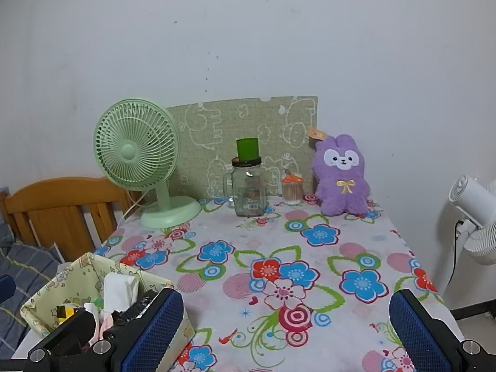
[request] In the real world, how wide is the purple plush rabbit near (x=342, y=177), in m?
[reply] approx. 0.125 m
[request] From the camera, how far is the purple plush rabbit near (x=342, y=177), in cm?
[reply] approx. 61.8 cm
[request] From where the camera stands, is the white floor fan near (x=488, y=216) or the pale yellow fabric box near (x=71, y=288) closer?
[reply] the pale yellow fabric box
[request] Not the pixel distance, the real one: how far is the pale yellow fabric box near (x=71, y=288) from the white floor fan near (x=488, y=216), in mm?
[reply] approx. 963 mm
